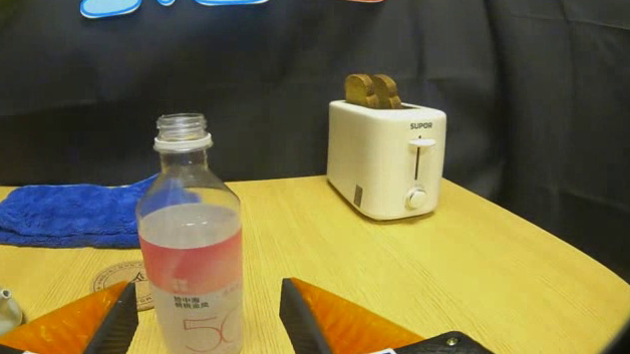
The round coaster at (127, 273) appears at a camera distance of 0.274 m.
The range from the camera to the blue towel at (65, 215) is 0.332 m.
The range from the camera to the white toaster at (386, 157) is 0.393 m.
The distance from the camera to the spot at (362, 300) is 0.279 m.
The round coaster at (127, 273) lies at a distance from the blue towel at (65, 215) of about 0.163 m.
